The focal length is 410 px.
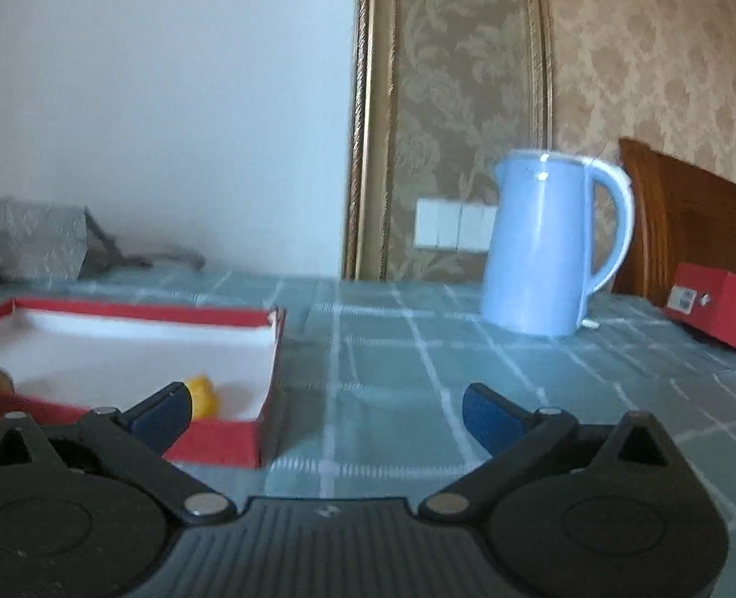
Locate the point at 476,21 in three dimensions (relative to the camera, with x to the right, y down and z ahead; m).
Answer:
(0.236, -0.555, 0.677)

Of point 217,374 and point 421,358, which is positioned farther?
point 421,358

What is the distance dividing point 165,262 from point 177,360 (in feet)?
1.430

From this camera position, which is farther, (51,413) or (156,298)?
(156,298)

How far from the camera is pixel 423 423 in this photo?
0.287 metres

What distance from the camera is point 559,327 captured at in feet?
1.605

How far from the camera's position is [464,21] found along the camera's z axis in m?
0.675

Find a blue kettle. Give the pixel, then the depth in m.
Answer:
(544, 245), 0.482 m

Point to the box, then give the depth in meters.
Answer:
(218, 438), 0.205 meters

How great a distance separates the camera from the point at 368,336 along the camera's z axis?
17.75 inches

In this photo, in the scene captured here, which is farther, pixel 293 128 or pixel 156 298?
pixel 293 128

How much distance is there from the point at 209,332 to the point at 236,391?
10.2 centimetres

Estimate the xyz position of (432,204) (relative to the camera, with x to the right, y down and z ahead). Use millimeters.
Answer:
(124, -176, 758)

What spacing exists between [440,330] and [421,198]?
1.157ft

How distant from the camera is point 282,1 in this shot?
70.6 centimetres

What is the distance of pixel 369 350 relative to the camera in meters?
0.410

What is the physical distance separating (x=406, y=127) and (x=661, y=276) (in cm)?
64.8

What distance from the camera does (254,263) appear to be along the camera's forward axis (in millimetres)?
840

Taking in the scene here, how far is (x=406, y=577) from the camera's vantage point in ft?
0.143
